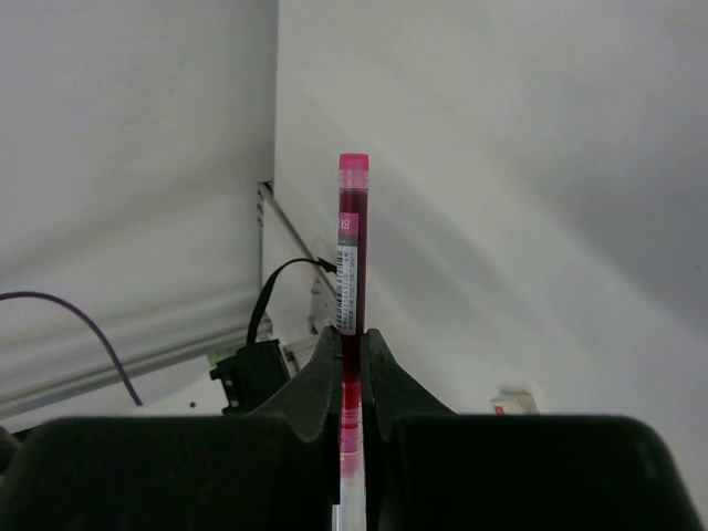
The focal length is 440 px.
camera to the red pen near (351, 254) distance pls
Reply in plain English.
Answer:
Measured from the camera, the red pen near (351, 254) is 4.9 inches away.
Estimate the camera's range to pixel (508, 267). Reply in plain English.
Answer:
Pixel (508, 267) sits 12.0 inches from the camera.
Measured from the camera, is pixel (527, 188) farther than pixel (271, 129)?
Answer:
No
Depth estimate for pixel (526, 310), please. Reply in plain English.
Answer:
Seen from the camera, pixel (526, 310) lies at a depth of 11.8 inches.
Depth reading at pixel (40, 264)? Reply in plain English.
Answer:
The photo places pixel (40, 264) at a depth of 26.4 inches.
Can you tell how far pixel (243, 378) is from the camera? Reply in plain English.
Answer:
Pixel (243, 378) is at a depth of 19.2 inches.
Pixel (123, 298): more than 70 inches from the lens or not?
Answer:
No
